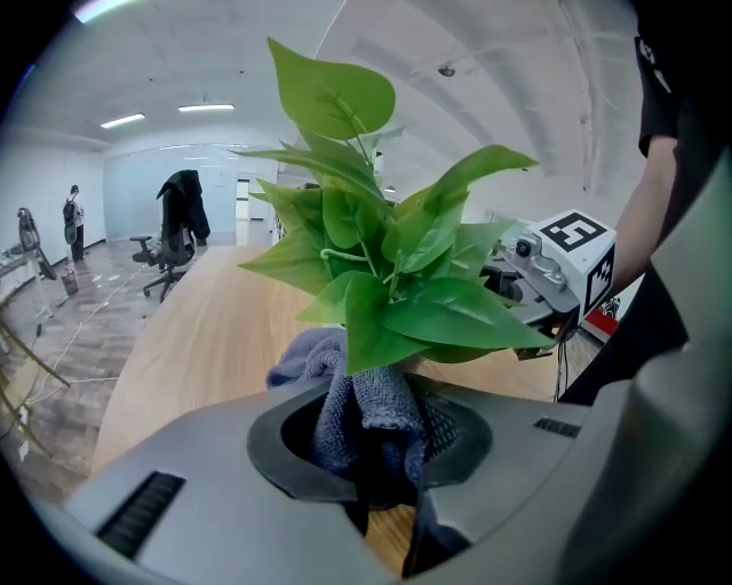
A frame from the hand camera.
* **camera-to-point at <424, 136> distance (feet):** 11.7
* **the point at <228, 171>-the point at <485, 195> closer to camera:** point at <228, 171>
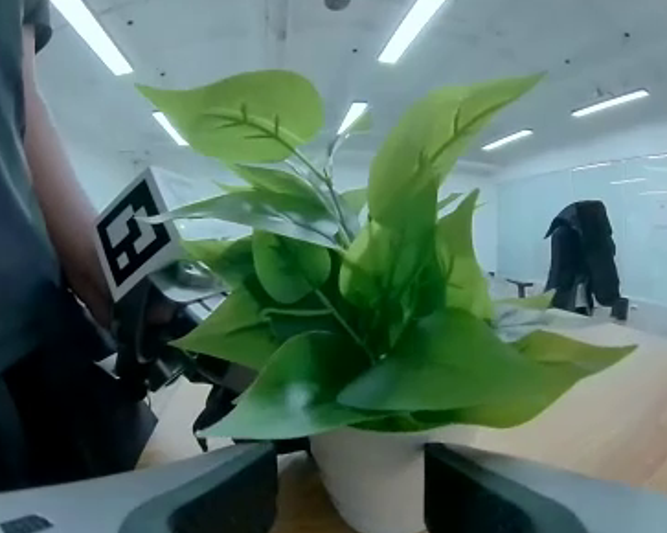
* **camera-to-point at <342, 50> distance (feet):** 10.4
* **the point at <204, 63>-the point at <300, 63> closer to camera:** point at <204, 63>
